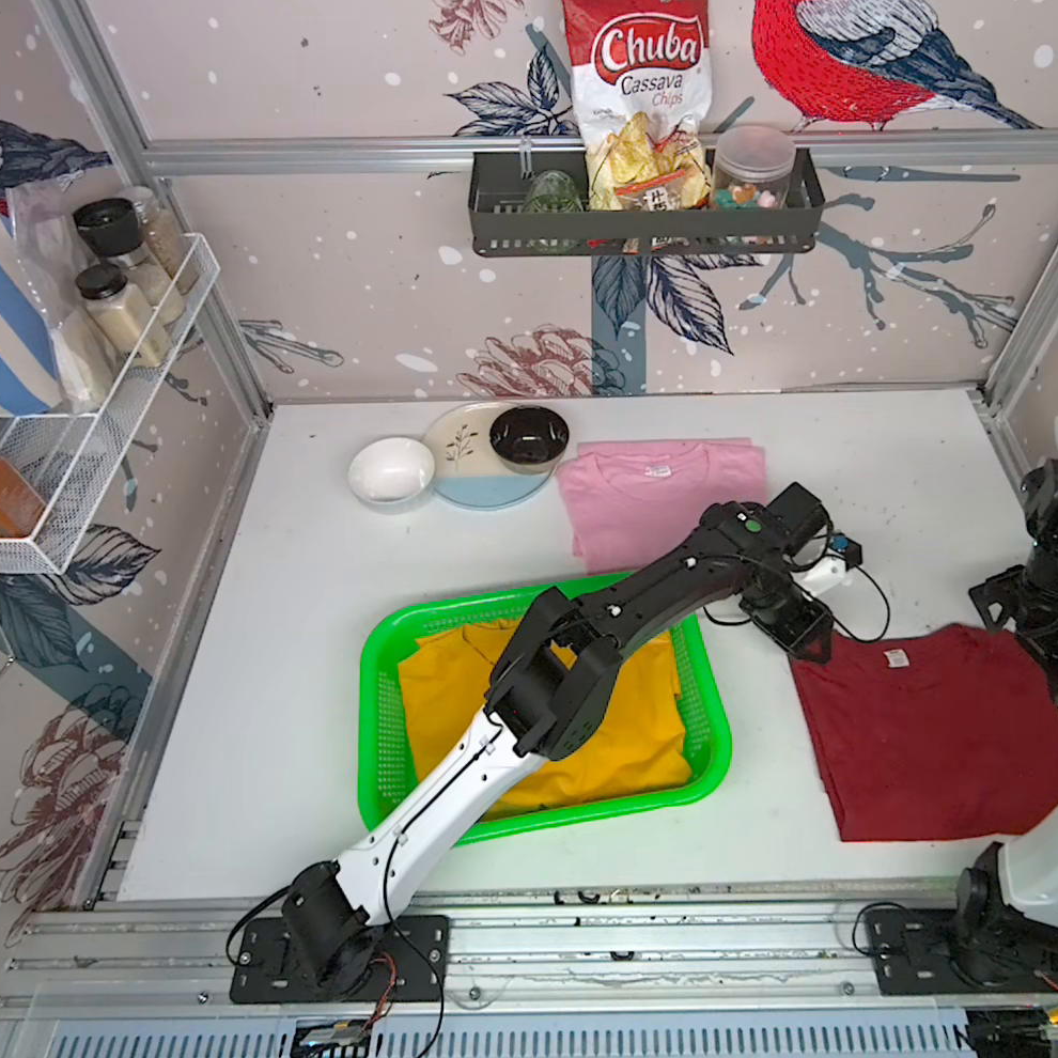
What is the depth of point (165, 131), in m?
0.94
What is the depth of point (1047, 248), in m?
1.10
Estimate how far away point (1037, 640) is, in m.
0.77
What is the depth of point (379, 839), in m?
0.66
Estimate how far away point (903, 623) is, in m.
0.99
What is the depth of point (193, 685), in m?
0.94
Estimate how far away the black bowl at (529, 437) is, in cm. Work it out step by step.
Edges: (487, 437), (571, 437)
True span ≈ 11.9 cm
Apparent span = 571 − 487 = 84 px
Focal length ≈ 780 px
Depth = focal length × true span ÷ apparent span = 780 × 11.9 ÷ 84 = 110.5 cm
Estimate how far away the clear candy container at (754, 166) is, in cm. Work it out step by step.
Edges: (754, 124), (754, 208)
True span ≈ 9.2 cm
Apparent span = 208 − 124 = 84 px
Depth = focal length × true span ÷ apparent span = 780 × 9.2 ÷ 84 = 85.4 cm
